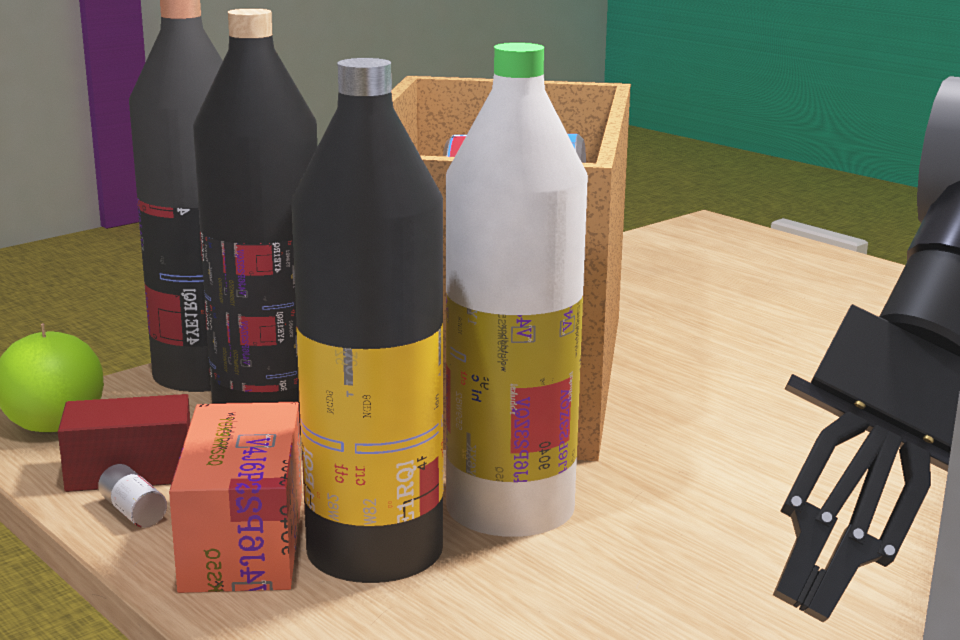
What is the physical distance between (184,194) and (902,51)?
3895 mm

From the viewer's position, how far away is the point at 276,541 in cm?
80.1

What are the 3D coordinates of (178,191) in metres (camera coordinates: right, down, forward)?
(-0.232, -0.099, 1.028)

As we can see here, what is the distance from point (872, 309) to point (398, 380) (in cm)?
66.0

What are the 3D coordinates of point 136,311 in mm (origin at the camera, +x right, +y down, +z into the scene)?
(-864, -21, 3368)

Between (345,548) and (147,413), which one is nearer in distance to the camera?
(345,548)

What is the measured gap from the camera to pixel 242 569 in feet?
2.645

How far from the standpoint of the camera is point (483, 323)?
0.828 m

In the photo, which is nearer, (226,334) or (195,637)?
(195,637)

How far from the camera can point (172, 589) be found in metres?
0.813

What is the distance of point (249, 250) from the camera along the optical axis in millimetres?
952

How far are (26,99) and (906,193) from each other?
9.196ft

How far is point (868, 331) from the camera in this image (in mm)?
631

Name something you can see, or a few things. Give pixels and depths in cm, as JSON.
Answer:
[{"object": "block", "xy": [122, 438], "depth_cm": 92.0}, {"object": "bottle", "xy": [251, 215], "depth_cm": 94.2}]

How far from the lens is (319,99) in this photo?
4482mm

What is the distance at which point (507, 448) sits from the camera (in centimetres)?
85.3

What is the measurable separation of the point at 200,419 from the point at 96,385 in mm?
168

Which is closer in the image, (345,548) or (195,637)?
(195,637)
